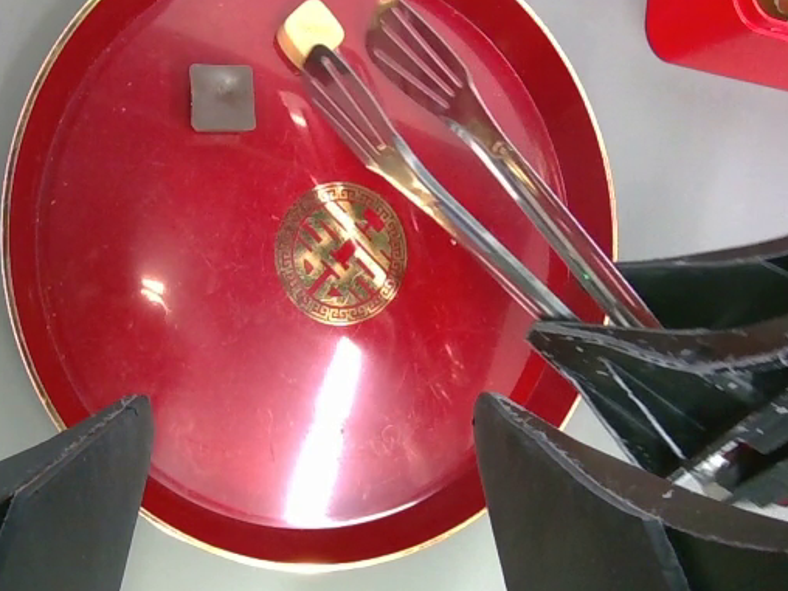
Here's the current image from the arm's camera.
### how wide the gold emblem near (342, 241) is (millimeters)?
68 mm

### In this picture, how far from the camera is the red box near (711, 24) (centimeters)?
32.4 cm

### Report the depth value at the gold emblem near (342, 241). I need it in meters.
0.300 m

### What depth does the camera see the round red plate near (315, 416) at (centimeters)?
30.4 cm

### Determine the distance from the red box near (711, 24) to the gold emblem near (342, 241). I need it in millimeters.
236 mm

